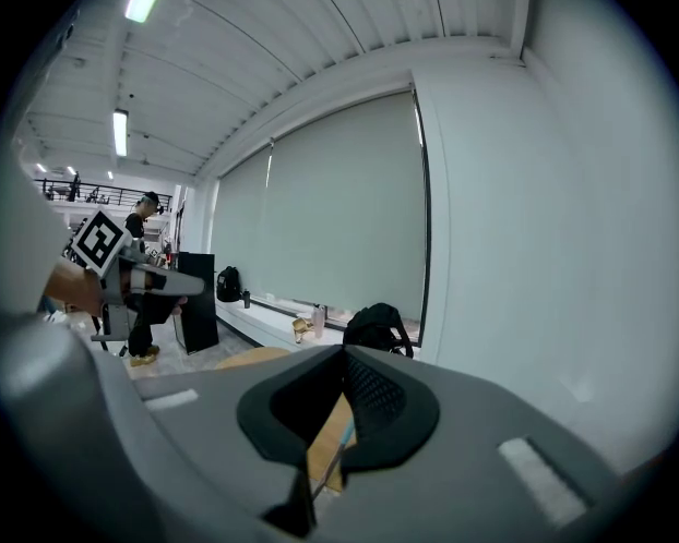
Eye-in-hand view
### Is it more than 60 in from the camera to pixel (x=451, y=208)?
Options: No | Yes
No

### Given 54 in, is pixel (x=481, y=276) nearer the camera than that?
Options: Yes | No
Yes

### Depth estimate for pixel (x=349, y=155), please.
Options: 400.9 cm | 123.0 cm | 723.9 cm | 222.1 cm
123.0 cm

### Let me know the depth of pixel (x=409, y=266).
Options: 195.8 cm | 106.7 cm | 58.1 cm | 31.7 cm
106.7 cm

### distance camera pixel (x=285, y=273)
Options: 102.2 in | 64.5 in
64.5 in

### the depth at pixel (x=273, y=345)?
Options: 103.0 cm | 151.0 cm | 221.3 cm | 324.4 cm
151.0 cm

